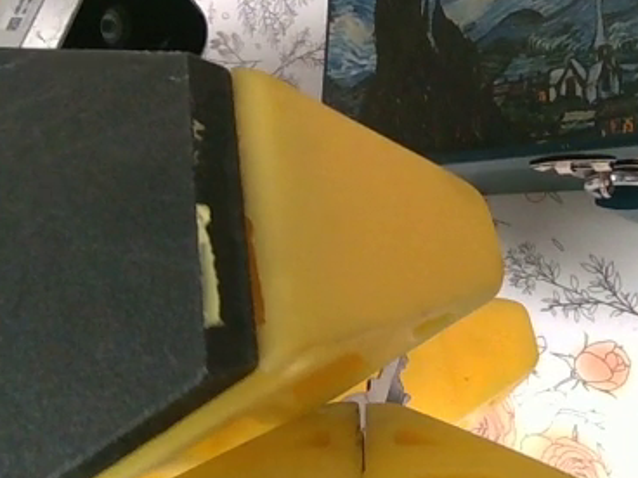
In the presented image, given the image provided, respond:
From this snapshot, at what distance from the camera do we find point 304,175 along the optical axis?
69 mm

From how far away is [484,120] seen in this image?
0.580ft

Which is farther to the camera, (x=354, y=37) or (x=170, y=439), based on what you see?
(x=354, y=37)

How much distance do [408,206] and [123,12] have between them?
100 mm

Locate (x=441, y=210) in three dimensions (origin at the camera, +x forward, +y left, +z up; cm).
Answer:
(7.9, -1.4, 0.3)

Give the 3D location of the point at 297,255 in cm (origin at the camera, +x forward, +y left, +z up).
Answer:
(6.5, 0.2, -0.1)

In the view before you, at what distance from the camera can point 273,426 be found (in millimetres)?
83

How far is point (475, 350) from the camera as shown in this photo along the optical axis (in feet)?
0.486

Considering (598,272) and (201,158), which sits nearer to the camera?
(201,158)

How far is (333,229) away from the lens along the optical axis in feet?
0.227

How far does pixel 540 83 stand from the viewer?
0.165 m

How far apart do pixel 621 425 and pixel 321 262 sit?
189 millimetres

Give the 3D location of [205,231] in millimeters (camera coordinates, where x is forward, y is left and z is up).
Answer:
(66, 11, 1)

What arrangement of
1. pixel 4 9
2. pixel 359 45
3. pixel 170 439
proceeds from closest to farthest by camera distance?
pixel 170 439 < pixel 4 9 < pixel 359 45

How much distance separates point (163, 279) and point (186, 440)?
15 mm

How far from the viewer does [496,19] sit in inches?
6.94

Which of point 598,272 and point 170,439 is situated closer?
point 170,439

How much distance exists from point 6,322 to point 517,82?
0.139 metres

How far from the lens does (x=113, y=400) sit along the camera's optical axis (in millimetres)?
63

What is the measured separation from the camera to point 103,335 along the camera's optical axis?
0.065m

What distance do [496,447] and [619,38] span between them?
11.2 centimetres

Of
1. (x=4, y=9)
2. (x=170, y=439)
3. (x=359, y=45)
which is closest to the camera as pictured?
(x=170, y=439)

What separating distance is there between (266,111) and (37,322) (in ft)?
0.100
